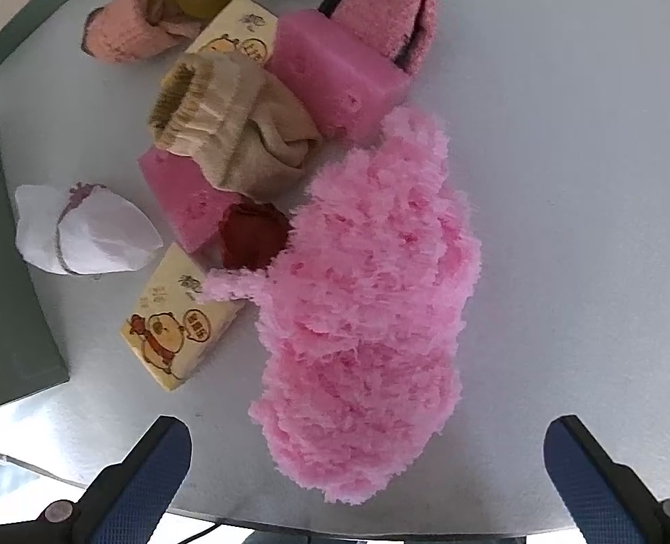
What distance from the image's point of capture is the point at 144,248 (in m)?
0.214

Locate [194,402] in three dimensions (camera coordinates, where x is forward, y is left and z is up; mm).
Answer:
(237, 87, -77)

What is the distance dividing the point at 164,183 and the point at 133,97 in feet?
0.242

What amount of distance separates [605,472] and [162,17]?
0.963 ft

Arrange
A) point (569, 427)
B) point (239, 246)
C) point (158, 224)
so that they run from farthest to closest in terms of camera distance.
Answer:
point (158, 224) → point (239, 246) → point (569, 427)

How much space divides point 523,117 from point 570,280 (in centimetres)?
8.5

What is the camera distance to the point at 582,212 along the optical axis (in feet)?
0.599

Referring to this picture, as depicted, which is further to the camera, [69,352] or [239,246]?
[69,352]

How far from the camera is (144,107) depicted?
233mm

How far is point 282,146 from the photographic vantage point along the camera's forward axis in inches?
7.42

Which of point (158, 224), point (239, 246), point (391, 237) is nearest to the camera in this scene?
point (391, 237)

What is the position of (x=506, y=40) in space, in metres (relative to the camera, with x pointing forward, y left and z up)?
(0.183, -0.086, 0.123)

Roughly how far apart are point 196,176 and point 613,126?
225mm

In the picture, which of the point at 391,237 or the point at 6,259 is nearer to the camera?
the point at 391,237

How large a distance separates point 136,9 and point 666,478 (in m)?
0.426

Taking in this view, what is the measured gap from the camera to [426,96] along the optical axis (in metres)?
0.196

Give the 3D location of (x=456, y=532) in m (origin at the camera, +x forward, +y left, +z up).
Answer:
(0.206, -0.069, -0.153)

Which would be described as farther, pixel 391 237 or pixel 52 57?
pixel 52 57

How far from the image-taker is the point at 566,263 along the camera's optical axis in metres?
0.186

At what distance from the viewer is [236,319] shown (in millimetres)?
226

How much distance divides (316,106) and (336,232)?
0.074m

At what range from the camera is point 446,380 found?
0.166 meters

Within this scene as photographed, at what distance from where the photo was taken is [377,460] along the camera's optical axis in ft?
0.510
